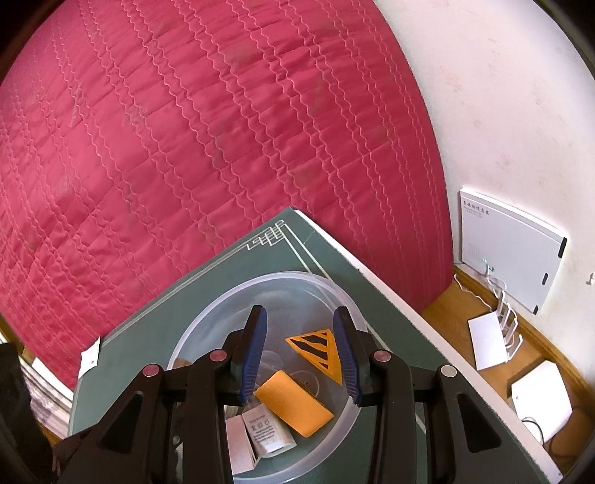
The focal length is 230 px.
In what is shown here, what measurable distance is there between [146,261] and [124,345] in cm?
20.0

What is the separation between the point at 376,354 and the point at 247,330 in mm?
56

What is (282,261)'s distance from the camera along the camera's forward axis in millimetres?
338

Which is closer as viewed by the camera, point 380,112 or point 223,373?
point 223,373

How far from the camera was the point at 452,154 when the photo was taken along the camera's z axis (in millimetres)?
531

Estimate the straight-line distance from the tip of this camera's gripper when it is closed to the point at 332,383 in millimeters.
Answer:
84

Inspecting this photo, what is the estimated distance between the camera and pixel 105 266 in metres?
0.400

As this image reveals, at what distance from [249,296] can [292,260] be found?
3.56 inches

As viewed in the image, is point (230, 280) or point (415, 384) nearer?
point (415, 384)

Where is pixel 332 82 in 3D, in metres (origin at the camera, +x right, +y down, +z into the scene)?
(0.076, -0.372, 0.398)

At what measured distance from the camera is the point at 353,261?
27.2 centimetres

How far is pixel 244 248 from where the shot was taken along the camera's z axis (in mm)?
426

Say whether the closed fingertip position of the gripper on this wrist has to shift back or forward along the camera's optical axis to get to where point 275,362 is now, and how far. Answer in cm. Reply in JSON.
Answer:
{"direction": "forward", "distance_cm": 7.7}

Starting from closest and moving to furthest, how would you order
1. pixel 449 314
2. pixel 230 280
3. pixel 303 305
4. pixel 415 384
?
pixel 415 384
pixel 303 305
pixel 230 280
pixel 449 314

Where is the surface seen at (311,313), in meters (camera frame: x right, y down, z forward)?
(0.014, 0.064, 0.233)

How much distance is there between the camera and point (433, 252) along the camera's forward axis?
0.712 m

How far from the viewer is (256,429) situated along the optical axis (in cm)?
13.6

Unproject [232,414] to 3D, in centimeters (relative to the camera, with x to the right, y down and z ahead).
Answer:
(-5.6, 13.9, 15.5)

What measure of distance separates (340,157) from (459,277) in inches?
30.55

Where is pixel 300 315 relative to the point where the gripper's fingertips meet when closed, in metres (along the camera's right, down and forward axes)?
(0.002, 0.032, 0.110)

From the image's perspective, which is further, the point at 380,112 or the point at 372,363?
the point at 380,112

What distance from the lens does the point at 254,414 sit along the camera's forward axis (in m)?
0.147

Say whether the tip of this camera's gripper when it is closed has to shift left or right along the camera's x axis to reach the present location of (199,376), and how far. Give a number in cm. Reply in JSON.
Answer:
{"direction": "left", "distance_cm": 3.4}

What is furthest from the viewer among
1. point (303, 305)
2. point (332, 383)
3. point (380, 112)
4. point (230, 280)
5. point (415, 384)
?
point (380, 112)

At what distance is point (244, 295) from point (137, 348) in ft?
0.949

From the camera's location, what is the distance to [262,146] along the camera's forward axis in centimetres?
42.5

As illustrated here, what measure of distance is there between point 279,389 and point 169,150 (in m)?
0.439
